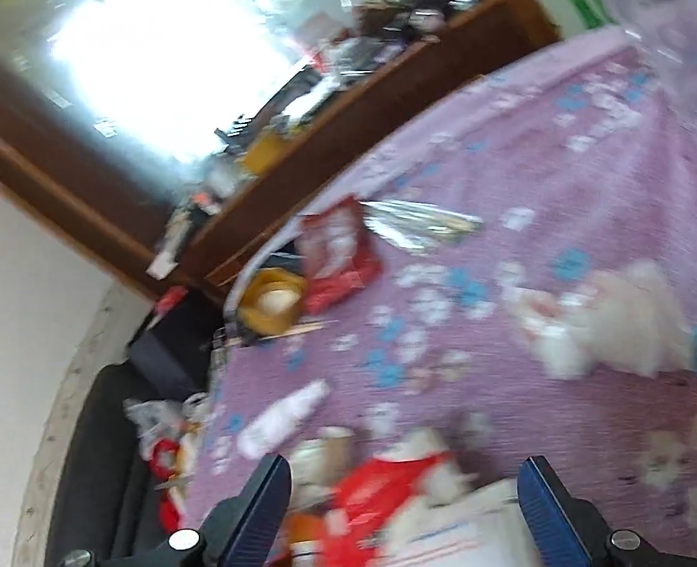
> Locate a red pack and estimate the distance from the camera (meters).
column 382, row 498, 0.159 meters
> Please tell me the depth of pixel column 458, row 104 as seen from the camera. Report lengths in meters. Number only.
0.442
